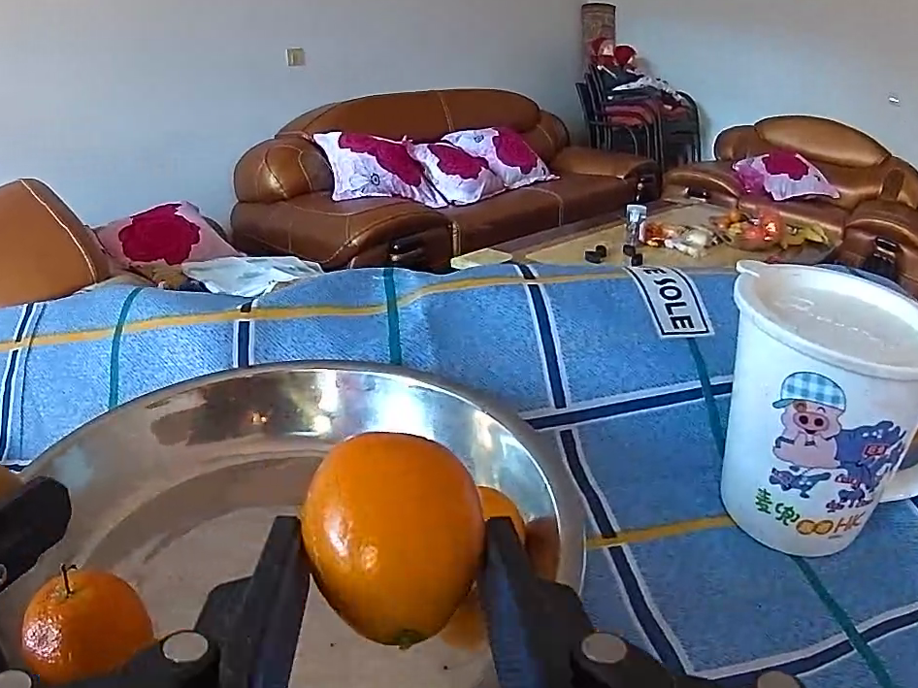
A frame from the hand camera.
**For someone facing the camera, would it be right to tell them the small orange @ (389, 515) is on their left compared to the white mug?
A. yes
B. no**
B

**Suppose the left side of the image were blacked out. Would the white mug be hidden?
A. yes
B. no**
B

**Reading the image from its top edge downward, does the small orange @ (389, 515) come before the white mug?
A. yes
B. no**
B

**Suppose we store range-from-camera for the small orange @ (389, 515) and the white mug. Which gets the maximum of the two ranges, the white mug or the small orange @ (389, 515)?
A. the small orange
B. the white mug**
B

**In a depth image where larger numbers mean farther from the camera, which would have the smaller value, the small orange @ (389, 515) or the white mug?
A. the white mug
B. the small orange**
B

